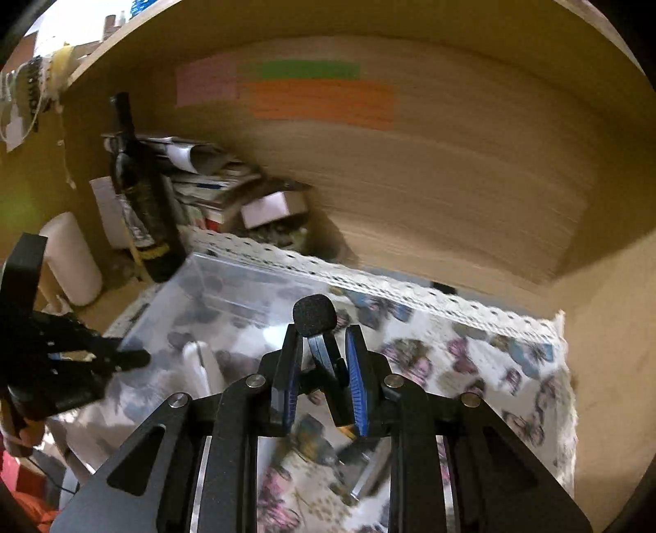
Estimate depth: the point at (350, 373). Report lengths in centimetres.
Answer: 9.2 centimetres from the camera.
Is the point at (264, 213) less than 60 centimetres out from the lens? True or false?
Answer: true
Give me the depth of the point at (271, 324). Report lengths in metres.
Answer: It's roughly 0.293 metres from the lens.
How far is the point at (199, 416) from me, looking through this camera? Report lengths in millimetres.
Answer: Depth: 65 millimetres.
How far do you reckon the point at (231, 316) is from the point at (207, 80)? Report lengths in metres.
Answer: Approximately 0.379 metres.
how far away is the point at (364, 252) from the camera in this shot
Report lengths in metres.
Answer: Approximately 0.405 metres.
